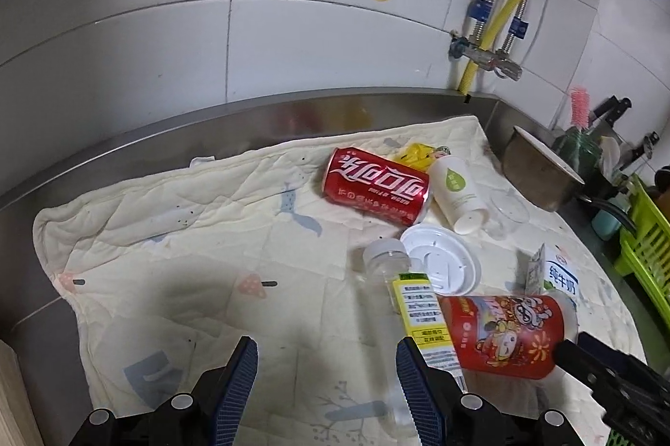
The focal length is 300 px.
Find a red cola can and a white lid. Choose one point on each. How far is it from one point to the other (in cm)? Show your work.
Red cola can: pixel (363, 180), depth ≈ 28.9 cm
White lid: pixel (438, 252), depth ≈ 31.8 cm
Gap in the image plane ≈ 11.3 cm
Depth gap = 31.8 − 28.9 = 2.9 cm
Distance = √(gap in the image plane² + depth gap²) = √(11.3² + 2.9²) = 11.7 cm
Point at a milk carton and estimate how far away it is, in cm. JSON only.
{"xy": [551, 270], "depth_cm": 27.7}
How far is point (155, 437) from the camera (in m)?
0.06
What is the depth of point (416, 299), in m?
0.21
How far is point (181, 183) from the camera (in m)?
0.22
